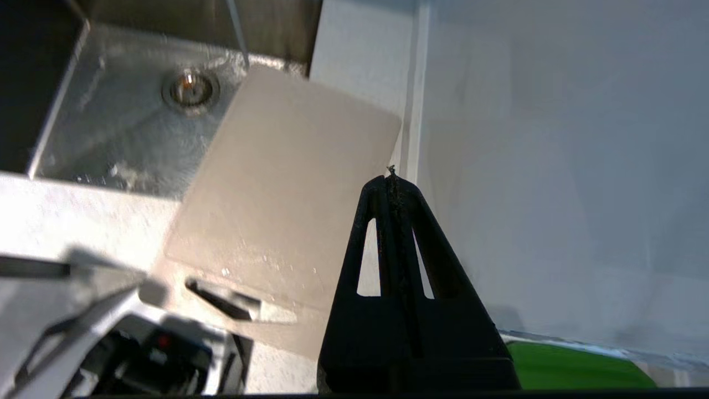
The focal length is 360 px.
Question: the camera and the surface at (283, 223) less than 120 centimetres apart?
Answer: yep

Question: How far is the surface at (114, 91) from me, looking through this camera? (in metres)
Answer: 0.729 metres

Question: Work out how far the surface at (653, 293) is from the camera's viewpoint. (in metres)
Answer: 0.496 metres

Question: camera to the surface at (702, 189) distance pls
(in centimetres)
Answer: 50.1 centimetres

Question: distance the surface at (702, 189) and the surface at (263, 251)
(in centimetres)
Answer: 62.6 centimetres

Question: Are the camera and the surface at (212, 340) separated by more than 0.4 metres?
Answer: yep

